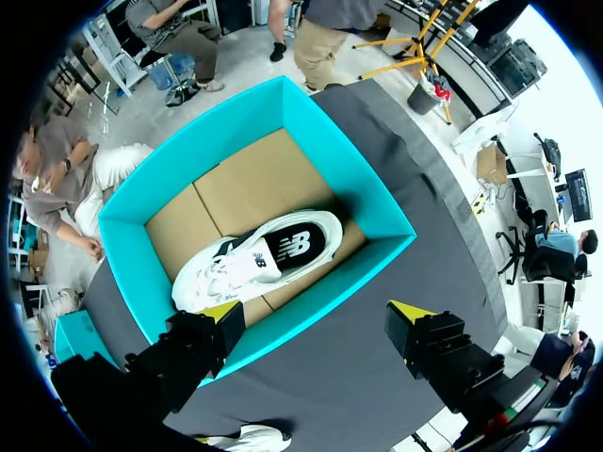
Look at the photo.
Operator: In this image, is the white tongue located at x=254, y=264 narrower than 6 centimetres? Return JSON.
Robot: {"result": true}
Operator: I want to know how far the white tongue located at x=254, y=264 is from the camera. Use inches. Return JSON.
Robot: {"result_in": 9.1}
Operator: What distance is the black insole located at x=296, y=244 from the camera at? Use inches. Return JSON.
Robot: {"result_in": 11.5}
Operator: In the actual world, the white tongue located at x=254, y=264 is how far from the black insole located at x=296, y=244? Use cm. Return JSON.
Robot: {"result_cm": 7.8}
